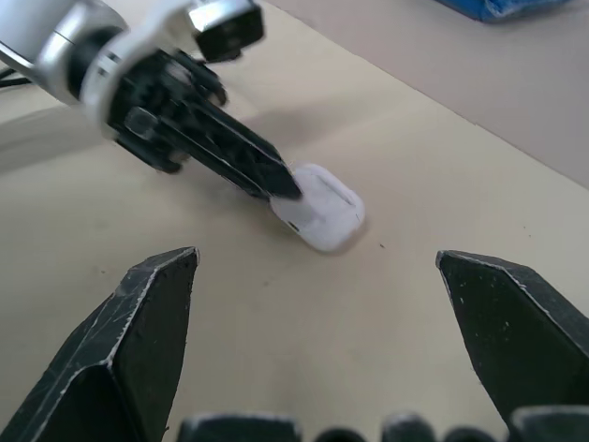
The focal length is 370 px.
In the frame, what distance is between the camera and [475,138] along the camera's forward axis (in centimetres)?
27.0

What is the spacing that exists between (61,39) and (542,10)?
0.499m

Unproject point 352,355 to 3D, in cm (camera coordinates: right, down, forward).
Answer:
(2.5, 5.9, 15.9)

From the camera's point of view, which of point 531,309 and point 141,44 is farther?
point 141,44

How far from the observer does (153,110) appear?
189 mm

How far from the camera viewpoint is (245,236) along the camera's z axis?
0.207 m

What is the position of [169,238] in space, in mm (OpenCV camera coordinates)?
(-70, 10, 205)

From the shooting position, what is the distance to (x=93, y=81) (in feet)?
0.596

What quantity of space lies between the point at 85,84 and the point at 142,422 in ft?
0.588

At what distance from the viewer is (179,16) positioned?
0.614ft

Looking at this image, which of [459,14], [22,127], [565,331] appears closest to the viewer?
[565,331]

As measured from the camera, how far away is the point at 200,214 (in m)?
0.217

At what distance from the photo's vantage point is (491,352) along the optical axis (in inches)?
3.09

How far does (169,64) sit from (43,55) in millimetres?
65

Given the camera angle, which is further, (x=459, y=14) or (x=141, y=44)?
(x=459, y=14)

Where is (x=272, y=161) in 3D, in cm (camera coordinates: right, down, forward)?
(-1.1, -3.0, 18.6)

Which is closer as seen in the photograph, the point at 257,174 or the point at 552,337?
the point at 552,337

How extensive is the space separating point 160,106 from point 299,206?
8.9 centimetres

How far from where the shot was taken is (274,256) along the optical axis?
199 mm

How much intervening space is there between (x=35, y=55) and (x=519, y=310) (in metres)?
0.237

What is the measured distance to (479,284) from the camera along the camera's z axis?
0.083 m

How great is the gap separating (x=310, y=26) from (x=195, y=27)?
23.9 centimetres

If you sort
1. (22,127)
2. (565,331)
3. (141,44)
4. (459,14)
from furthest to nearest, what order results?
(459,14) > (22,127) > (141,44) > (565,331)
